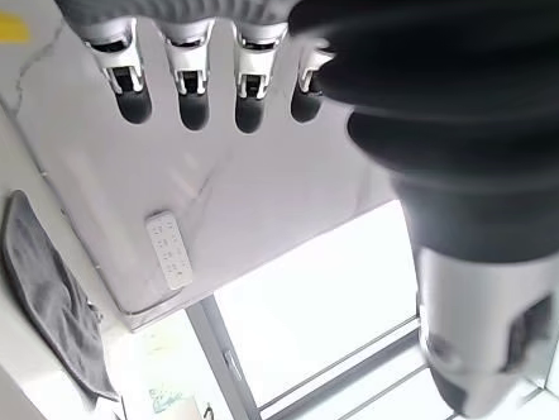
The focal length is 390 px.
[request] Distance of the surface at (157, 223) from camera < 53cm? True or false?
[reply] false
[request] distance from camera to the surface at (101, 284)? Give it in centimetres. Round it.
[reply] 84cm or so.
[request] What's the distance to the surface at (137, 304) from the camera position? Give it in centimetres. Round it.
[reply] 92cm from the camera.
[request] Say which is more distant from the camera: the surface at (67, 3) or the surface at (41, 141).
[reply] The surface at (41, 141) sits farther back.
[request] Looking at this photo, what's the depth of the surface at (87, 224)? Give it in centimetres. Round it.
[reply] It's roughly 80cm from the lens.
